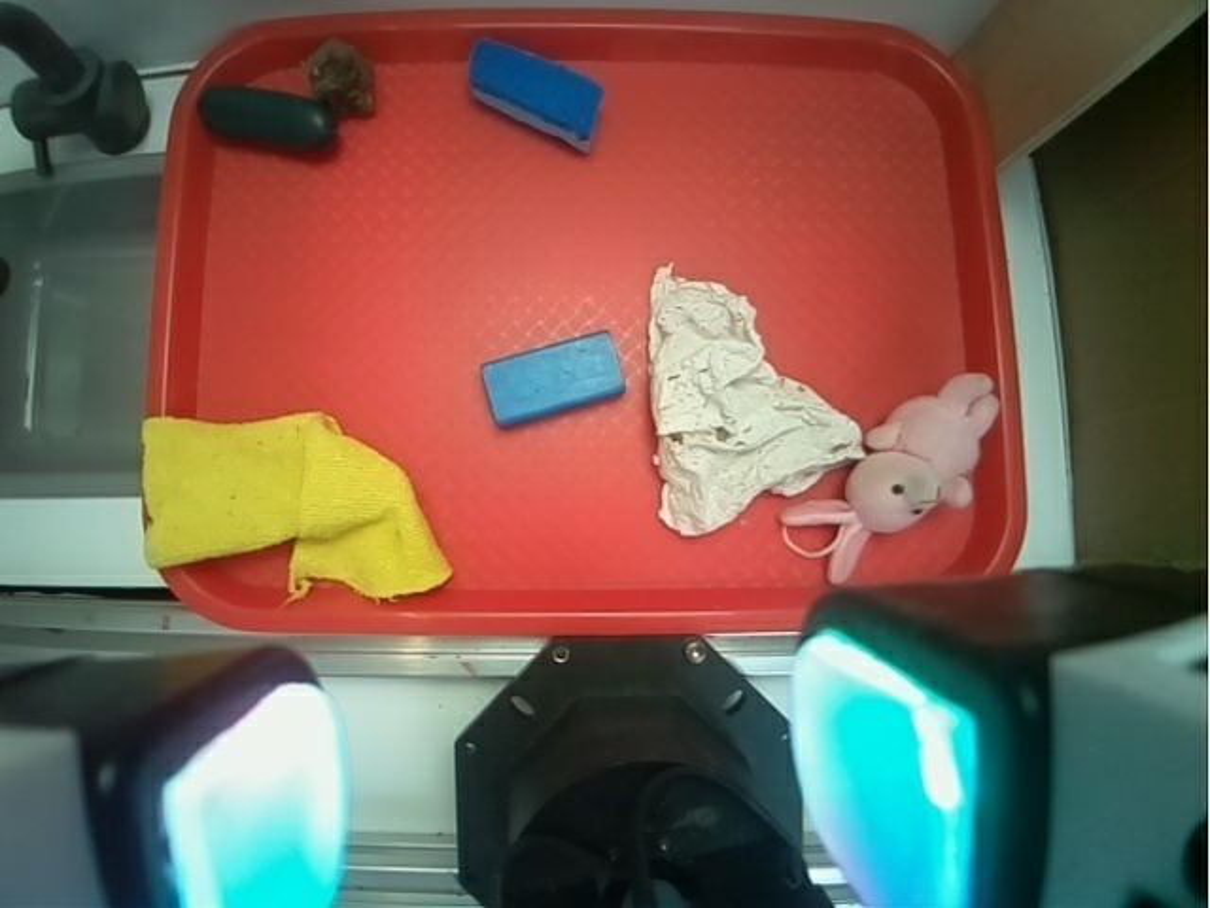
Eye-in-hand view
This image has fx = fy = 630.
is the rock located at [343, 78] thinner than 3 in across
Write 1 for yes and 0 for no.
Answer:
1
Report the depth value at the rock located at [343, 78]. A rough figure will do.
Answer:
0.31 m
